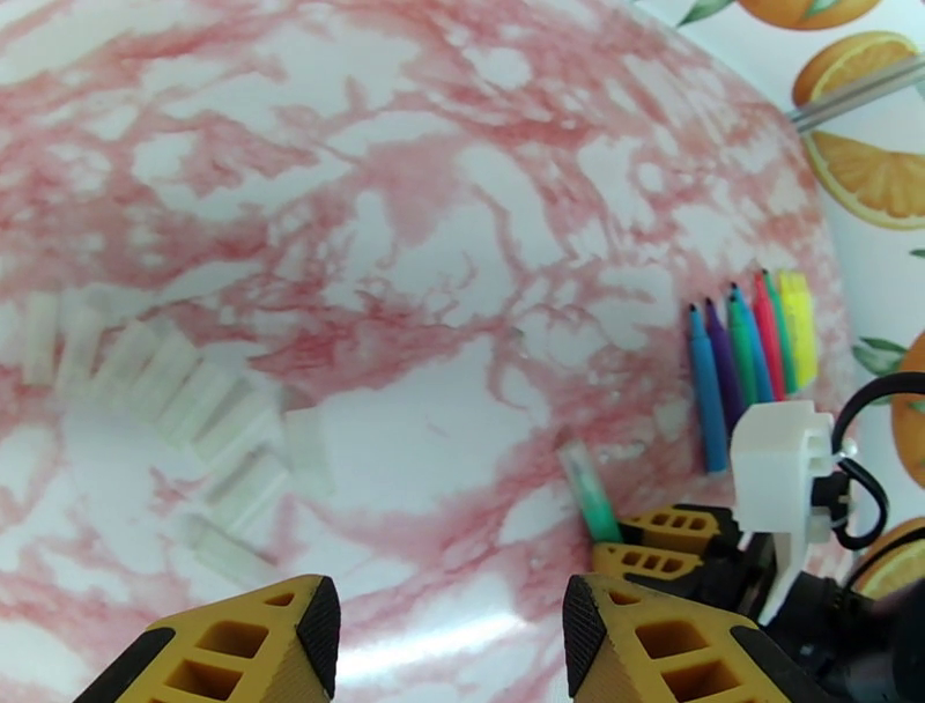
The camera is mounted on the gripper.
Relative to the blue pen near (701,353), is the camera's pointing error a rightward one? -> No.
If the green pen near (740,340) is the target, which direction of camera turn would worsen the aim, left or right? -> Left.
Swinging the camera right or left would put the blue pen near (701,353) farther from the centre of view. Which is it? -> Left.
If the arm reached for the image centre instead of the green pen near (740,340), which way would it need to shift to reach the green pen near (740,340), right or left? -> Right.
